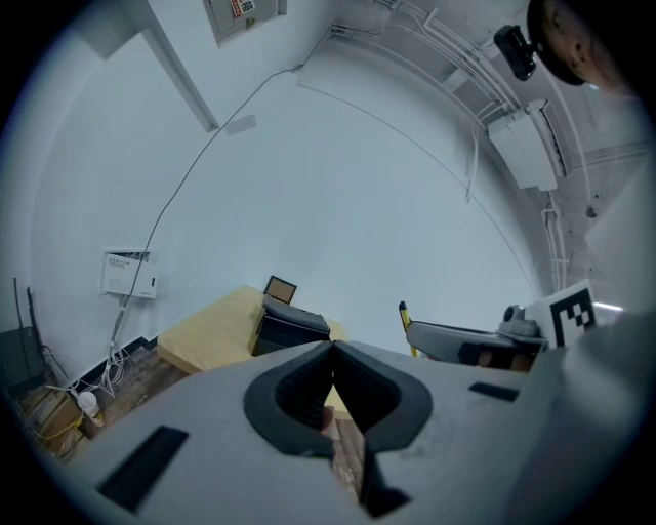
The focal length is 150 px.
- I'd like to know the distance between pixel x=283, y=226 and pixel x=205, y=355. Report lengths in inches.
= 26.7
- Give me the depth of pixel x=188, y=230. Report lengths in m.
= 0.691
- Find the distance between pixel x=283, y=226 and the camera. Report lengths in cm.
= 80.0
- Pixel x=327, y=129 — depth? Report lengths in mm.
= 804
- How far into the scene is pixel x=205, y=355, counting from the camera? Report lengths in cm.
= 25.1
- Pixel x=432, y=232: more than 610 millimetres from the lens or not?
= Yep
